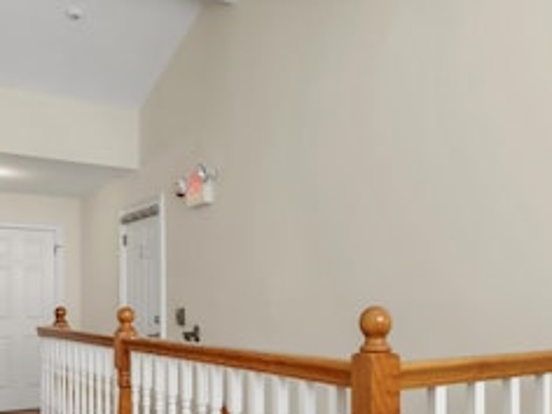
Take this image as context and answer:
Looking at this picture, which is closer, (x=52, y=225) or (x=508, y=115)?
(x=508, y=115)

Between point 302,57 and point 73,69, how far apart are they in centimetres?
237

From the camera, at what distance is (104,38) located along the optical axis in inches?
207

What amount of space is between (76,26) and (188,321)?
2.17 metres

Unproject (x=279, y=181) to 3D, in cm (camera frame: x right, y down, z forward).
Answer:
(5, -13, 389)

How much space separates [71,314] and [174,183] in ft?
8.98

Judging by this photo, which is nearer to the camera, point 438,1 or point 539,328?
point 539,328

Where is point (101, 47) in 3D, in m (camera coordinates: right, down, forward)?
(-1.21, -1.11, 5.35)

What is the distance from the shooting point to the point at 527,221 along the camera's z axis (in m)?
2.22

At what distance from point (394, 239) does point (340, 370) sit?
164 cm

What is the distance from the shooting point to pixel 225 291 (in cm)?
440

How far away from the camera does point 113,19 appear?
5.11 metres

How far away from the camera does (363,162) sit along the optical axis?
3170 millimetres

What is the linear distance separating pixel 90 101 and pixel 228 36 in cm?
172

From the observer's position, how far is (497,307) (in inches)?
90.9

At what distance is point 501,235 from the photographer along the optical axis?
2332 millimetres

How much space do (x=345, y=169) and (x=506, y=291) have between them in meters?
1.23

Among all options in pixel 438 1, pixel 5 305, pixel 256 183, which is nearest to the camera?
pixel 438 1

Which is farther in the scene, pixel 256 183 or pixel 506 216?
pixel 256 183

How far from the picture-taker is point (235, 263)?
4295mm

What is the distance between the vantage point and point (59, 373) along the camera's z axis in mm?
3497

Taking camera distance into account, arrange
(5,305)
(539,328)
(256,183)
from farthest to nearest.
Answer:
(5,305) > (256,183) > (539,328)

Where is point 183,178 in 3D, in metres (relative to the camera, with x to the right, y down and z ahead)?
(-0.63, -0.17, 5.08)
